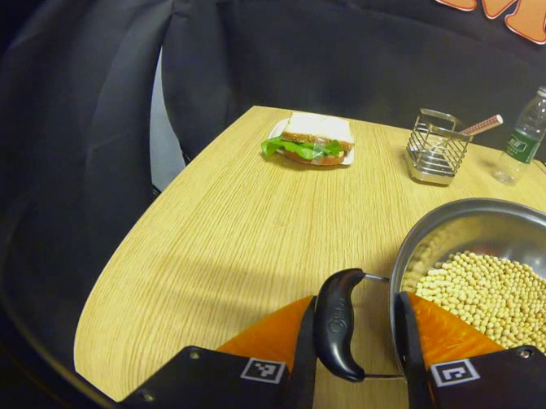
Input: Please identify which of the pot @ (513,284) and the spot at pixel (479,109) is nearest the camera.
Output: pot @ (513,284)
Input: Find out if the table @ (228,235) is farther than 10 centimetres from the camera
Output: yep
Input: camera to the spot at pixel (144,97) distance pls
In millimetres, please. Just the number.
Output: 528
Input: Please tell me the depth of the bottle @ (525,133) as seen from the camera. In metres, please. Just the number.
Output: 0.271
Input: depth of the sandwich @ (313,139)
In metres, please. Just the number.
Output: 0.334
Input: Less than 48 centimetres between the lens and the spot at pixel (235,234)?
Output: yep
